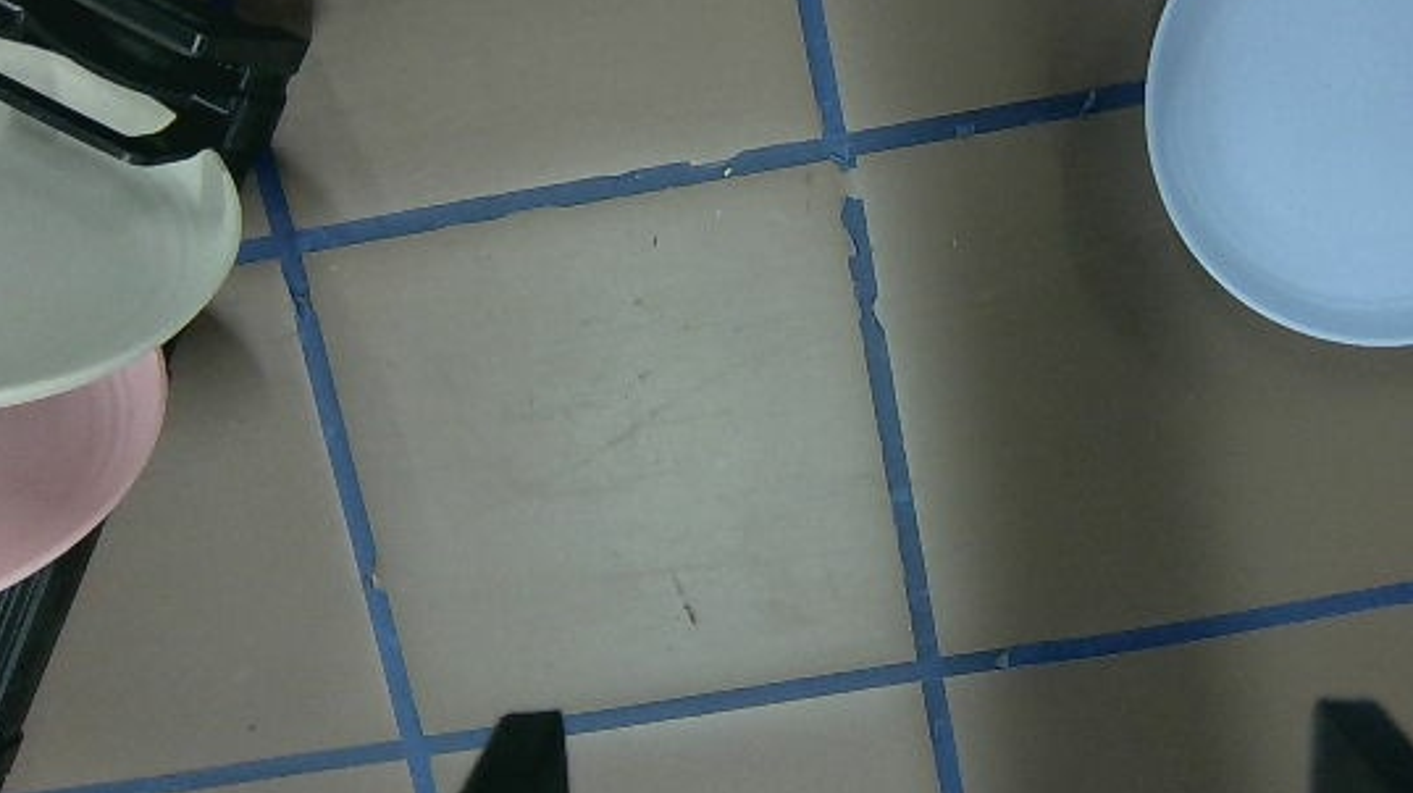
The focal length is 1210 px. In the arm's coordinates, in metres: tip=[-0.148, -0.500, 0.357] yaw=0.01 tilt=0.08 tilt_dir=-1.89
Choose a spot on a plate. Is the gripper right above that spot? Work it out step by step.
Plate: pixel (1409, 59)
Spot straight below the gripper: (885, 280)
Error right in the image: about 0.212 m
Error up in the image: about 0.091 m
Image right, in the arm's axes = (cos(yaw), sin(yaw)) = (cos(0.01), sin(0.01)) = (1.000, 0.010)
Image up, in the arm's axes = (-sin(yaw), cos(yaw)) = (-0.010, 1.000)
Move = error right * image right + error up * image up = 0.212 * (1.000, 0.010) + 0.091 * (-0.010, 1.000) = (0.211, 0.093) m
Target = tip + move = (-0.148, -0.500) + (0.211, 0.093) = (0.063, -0.407) m
Length of the move = sqrt(0.211^2 + 0.093^2) = 0.231 m
Lined up (within 0.02 m)? 0.231 >= 0.02, so no
